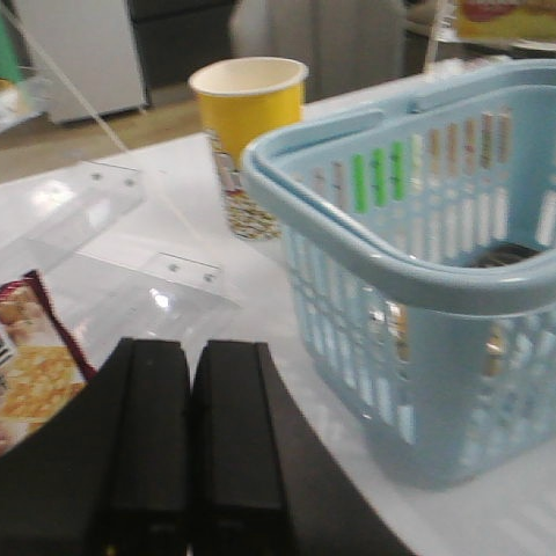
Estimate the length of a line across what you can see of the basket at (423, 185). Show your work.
True span: about 27.4 cm
Edge pixels: (395, 96), (516, 454)
Apparent span = sqrt((516 - 395)^2 + (454 - 96)^2) = 378 px
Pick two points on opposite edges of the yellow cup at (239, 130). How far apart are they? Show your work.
True span: about 17.7 cm
Edge pixels: (227, 215), (251, 58)
Apparent span = sqrt((251 - 227)^2 + (215 - 58)^2) = 159 px
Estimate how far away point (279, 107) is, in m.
0.563
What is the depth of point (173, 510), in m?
0.071
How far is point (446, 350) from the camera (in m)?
0.300
